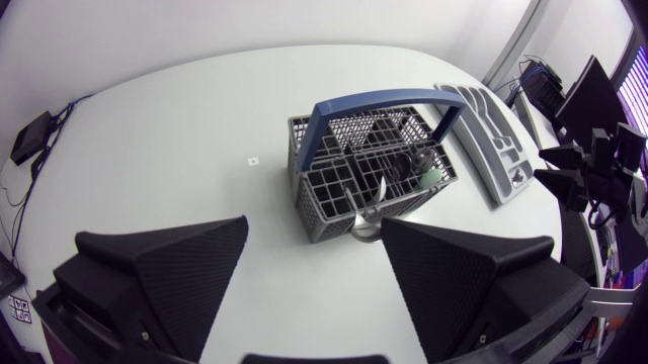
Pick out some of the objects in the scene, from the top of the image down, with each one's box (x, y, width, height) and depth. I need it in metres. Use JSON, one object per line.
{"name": "gray dishwasher cutlery basket", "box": [288, 89, 178, 154], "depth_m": 0.293}
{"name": "green utensil", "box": [419, 169, 23, 20], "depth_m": 0.257}

